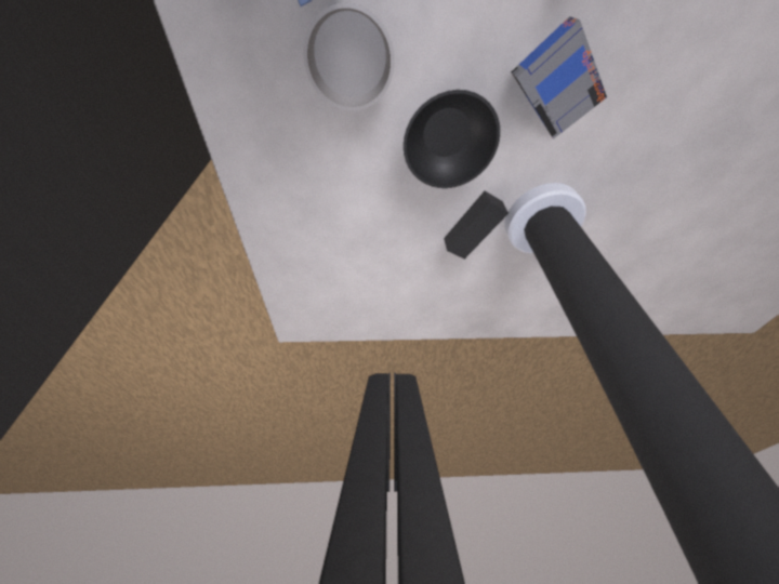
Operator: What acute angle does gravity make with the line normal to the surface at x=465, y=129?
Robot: About 3 deg.
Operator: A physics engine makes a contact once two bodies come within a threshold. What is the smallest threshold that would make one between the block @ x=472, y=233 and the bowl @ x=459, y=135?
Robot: About 1.5 inches.
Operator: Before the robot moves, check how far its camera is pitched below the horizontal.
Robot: About 44 deg.
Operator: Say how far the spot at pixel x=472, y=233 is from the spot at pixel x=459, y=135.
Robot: About 4.3 inches.
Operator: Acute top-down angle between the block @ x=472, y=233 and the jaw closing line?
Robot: About 59 deg.
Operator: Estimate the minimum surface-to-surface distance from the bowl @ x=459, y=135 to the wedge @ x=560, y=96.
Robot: About 1.2 inches.
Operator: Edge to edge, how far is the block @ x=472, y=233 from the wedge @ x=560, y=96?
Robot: About 3.1 inches.
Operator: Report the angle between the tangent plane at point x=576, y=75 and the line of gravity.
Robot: About 77 deg.
